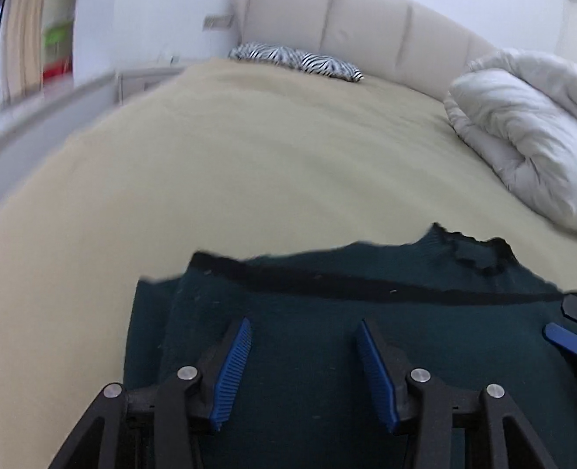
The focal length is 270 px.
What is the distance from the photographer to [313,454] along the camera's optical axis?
0.077 meters

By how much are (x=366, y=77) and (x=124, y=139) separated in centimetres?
130.0

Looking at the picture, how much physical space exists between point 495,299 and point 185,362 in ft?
0.729

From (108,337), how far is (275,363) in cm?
8.8

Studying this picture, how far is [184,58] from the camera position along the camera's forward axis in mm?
1353

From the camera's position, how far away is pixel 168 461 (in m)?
0.038

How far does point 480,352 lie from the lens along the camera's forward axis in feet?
0.403

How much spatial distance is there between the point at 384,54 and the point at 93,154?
4.939 ft

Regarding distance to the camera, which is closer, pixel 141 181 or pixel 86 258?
pixel 86 258

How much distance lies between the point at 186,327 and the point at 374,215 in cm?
18.5

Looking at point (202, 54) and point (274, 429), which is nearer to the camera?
point (274, 429)

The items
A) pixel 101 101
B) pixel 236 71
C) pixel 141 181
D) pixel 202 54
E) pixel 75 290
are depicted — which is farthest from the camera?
pixel 202 54

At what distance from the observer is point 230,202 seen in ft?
0.682

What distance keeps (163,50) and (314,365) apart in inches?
74.34

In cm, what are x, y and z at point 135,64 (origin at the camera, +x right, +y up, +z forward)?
(-97.1, 108.8, 123.5)

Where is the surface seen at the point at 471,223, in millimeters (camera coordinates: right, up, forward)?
(220, 17, 268)

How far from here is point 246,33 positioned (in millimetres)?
1170

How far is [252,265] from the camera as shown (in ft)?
0.455

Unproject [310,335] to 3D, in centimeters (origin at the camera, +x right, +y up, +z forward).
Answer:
(1.0, -4.6, 11.6)

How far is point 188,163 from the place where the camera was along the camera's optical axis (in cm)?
24.5

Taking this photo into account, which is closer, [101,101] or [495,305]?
[495,305]

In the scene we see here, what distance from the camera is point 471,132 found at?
0.635 m

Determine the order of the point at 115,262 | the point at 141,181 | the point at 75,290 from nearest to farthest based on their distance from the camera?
1. the point at 75,290
2. the point at 115,262
3. the point at 141,181
